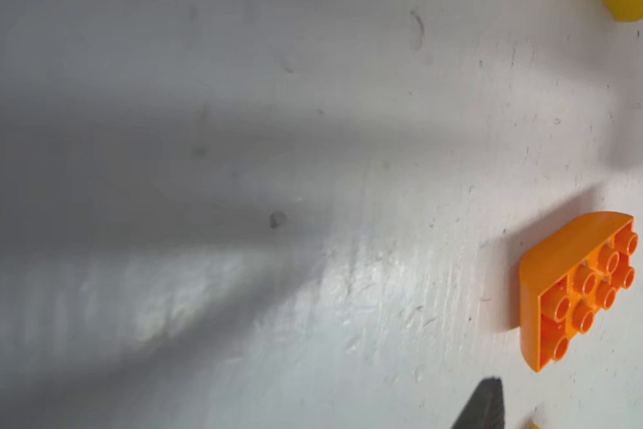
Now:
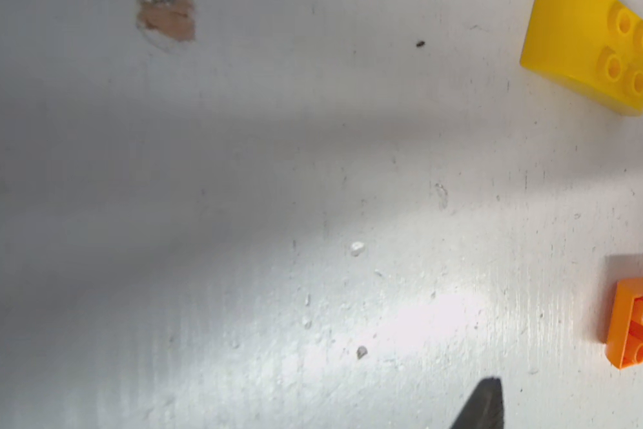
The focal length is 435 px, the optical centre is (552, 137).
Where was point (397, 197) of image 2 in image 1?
[359, 7]
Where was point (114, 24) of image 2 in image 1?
out of view
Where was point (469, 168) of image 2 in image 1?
[455, 9]
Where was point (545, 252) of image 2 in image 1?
[520, 154]
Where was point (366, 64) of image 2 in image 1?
out of view
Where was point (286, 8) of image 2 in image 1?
out of view
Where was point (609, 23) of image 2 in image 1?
out of view
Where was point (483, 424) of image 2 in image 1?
on the gripper
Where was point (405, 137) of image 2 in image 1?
out of view
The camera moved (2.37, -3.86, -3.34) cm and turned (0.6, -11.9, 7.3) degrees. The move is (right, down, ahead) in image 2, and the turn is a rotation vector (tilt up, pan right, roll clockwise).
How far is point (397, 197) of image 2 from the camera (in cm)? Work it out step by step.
Match in image 1: (359, 7)
Lens distortion: small, but non-square pixels can throw off triangulation
Depth ≈ 13.4 cm
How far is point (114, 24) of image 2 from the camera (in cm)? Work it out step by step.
Match in image 1: out of view, so can't triangulate
Depth ≈ 8.9 cm
